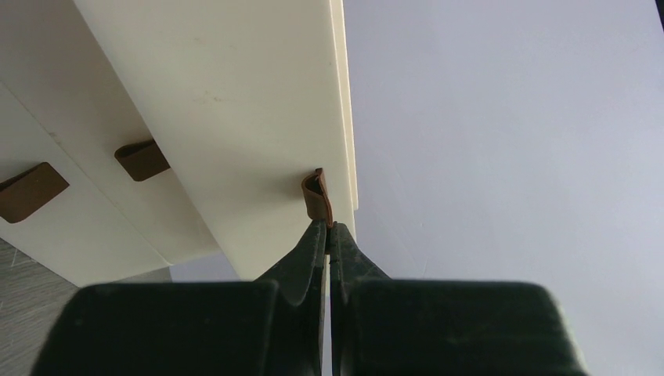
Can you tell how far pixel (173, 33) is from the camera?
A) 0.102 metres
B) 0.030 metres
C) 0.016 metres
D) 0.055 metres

A)

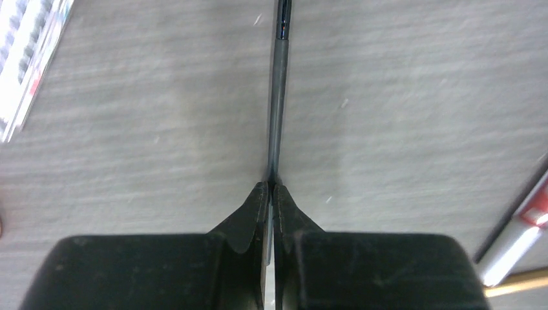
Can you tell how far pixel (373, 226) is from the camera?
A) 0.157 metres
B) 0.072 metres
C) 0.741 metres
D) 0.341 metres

A)

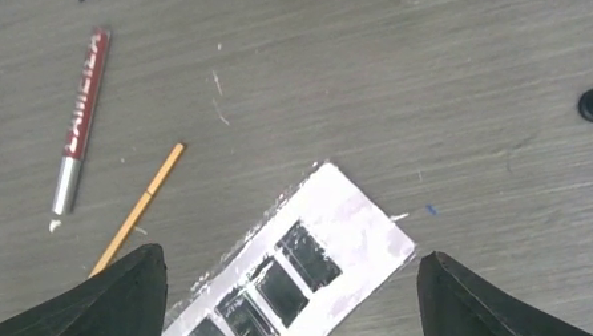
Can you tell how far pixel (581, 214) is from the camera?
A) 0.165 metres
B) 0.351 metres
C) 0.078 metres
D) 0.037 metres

B)

